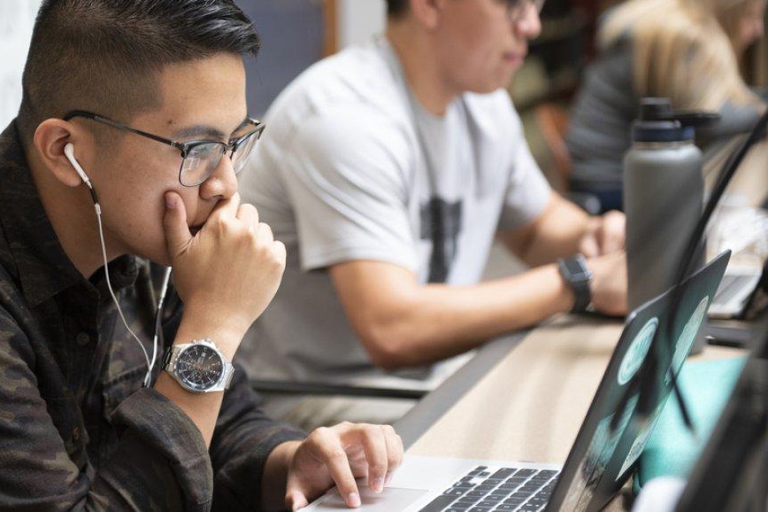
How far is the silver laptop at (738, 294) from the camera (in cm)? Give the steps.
Edge pixels: (709, 315), (761, 272)
Real size ≈ 11.1 cm
Size in the image = √((761 - 709)² + (315 - 272)²) = 67 px
Focal length ≈ 1160 px
Distance from the camera = focal length × real size / size in the image = 1160 × 11.1 / 67 = 192.2 cm
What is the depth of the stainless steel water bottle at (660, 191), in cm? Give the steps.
Edge pixels: (653, 98), (638, 308)
Real size ≈ 27.2 cm
Size in the image = √((653 - 638)² + (308 - 98)²) = 211 px
Distance from the camera = focal length × real size / size in the image = 1160 × 27.2 / 211 = 149.5 cm
